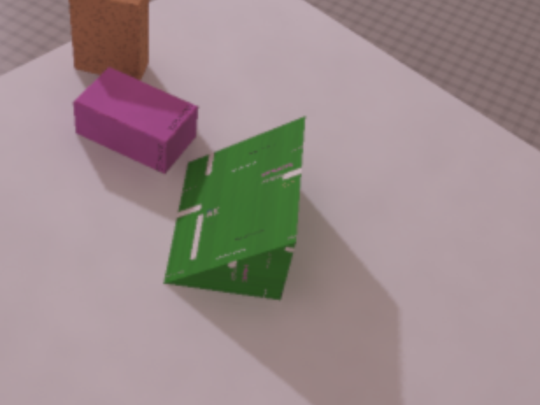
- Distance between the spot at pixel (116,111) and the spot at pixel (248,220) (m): 0.10 metres
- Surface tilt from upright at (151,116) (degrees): 90 deg
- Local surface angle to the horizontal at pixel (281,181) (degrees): 39 deg
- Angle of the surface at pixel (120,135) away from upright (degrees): 0 deg
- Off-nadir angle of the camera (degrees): 42 deg
